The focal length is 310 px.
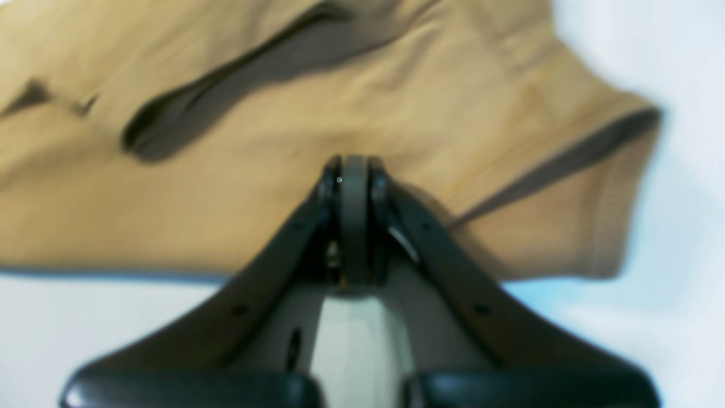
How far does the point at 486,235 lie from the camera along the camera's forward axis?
11.4 cm

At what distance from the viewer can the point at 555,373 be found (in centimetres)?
3.8

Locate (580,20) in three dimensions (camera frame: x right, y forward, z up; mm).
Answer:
(94, 133, 79)

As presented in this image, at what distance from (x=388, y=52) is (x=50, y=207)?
0.624 feet

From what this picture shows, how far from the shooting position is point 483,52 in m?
0.135

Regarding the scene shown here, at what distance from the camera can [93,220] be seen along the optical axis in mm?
154

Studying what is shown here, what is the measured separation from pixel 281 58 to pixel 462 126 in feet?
0.308

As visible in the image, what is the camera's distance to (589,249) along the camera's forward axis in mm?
111

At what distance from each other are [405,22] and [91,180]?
17.8 cm

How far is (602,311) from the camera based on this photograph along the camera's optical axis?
10.9cm

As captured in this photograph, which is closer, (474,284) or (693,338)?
(474,284)

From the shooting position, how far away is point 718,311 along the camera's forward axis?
0.336 ft

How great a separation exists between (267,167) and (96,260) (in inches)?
3.74

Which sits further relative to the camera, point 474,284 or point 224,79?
point 224,79

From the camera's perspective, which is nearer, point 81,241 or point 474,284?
point 474,284

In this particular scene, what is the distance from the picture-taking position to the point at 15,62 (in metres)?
0.197

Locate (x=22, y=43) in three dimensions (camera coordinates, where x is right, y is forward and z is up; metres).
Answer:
(-0.226, 0.200, 0.106)

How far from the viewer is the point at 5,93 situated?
0.192 m

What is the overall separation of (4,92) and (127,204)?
0.452 feet

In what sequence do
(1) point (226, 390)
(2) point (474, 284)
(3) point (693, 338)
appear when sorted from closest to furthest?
(1) point (226, 390) < (2) point (474, 284) < (3) point (693, 338)

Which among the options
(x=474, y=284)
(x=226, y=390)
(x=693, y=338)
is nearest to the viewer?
(x=226, y=390)

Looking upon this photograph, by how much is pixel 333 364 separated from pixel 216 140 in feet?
0.381

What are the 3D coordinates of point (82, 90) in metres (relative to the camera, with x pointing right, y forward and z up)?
(-0.158, 0.173, 0.064)
